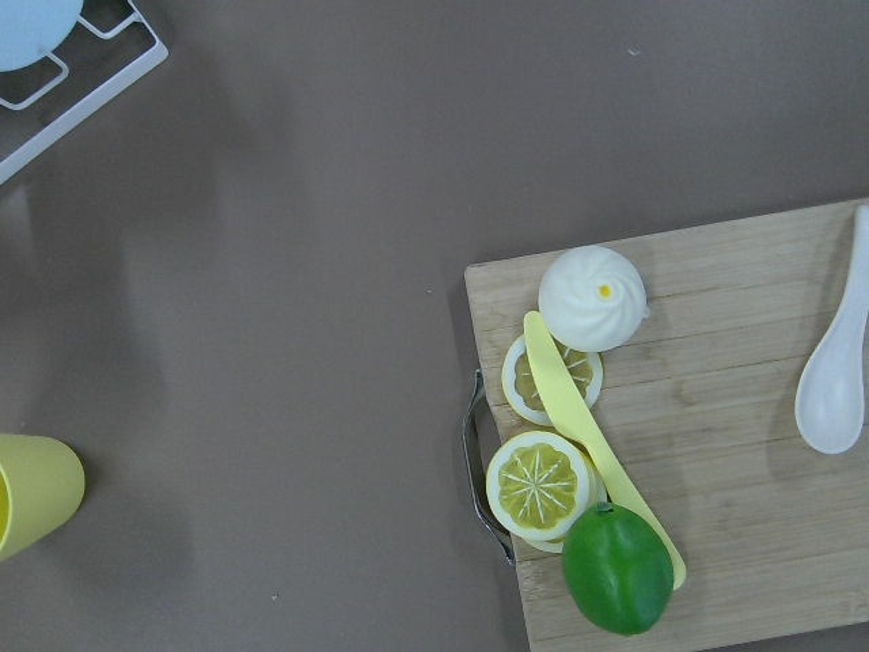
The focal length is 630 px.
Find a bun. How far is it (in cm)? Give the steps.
Pixel: (594, 295)
Endpoints: (554, 261), (630, 337)
Size in the image = √((630 - 554)² + (337 - 261)²) = 107 px
Physical size ≈ 5.8 cm
Depth = focal length × physical size / size in the image = 630 × 5.8 / 107 = 34.1 cm
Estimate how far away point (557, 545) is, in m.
0.348
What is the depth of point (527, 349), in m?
0.362
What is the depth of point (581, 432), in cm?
35.4
